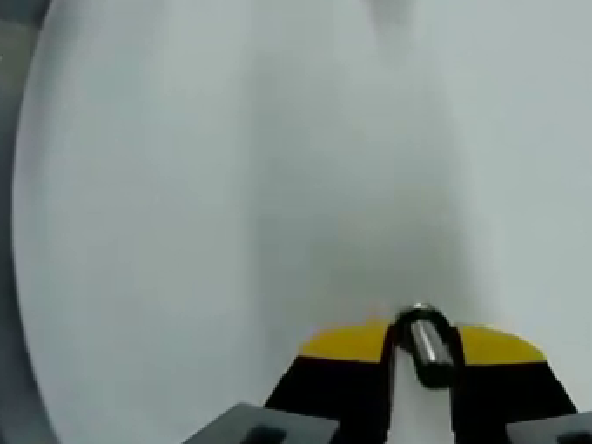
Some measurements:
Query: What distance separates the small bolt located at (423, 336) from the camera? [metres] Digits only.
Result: 0.121
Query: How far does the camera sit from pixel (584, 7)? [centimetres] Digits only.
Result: 11.9
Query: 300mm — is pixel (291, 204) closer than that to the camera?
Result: Yes.
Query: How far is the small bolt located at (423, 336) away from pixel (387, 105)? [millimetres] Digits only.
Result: 92
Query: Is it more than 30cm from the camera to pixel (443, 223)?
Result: No.
